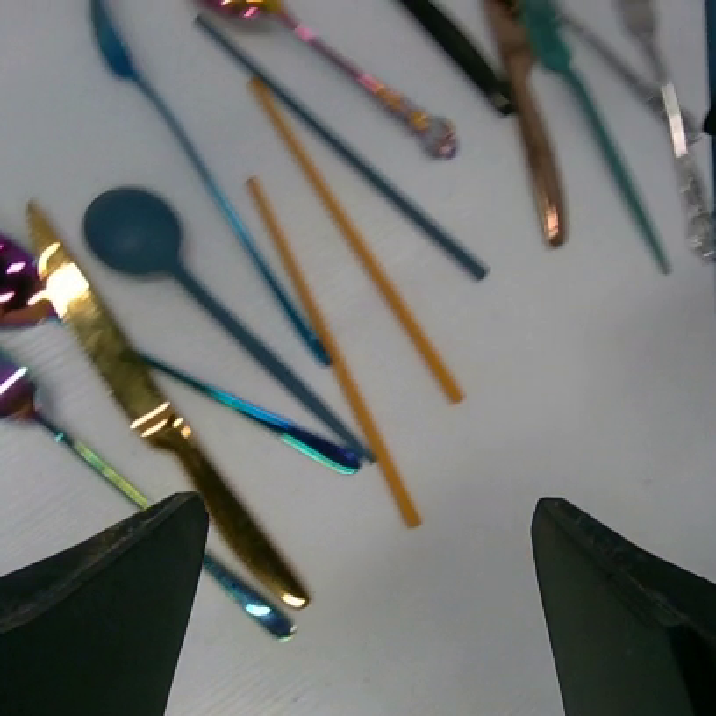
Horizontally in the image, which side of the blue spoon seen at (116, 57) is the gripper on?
right
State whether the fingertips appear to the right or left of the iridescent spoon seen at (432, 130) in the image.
left
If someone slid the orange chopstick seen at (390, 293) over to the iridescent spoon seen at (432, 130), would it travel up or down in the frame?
up
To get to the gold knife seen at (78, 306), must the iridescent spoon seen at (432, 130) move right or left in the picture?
left
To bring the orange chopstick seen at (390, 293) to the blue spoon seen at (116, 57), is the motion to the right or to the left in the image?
left
